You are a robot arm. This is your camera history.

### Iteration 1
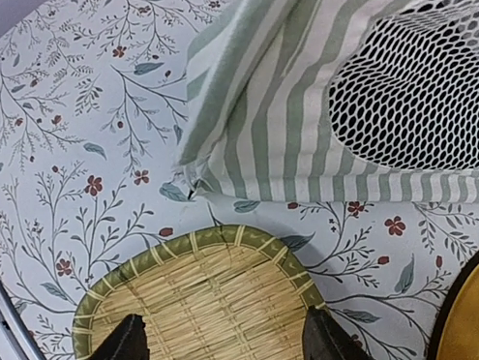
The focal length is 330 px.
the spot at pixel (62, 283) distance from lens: 23.8 centimeters
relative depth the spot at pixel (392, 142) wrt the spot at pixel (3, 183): -9.8 centimeters
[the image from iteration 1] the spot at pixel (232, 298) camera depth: 21.6 centimeters

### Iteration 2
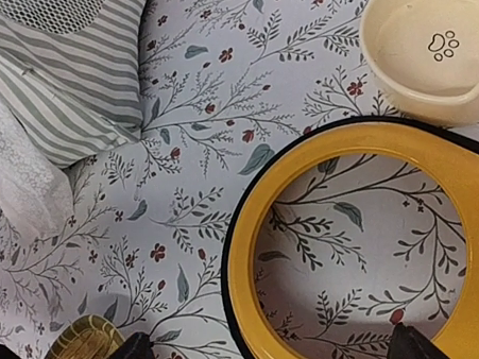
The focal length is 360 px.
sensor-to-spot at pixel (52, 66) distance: 30.1 centimeters
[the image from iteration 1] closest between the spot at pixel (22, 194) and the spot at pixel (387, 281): the spot at pixel (387, 281)
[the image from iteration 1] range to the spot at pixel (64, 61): 34.0 centimeters
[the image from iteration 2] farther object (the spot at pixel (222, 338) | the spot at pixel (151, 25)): the spot at pixel (151, 25)
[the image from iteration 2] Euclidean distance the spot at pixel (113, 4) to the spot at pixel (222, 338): 37.3 centimeters
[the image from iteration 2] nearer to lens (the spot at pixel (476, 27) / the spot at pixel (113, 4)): the spot at pixel (476, 27)
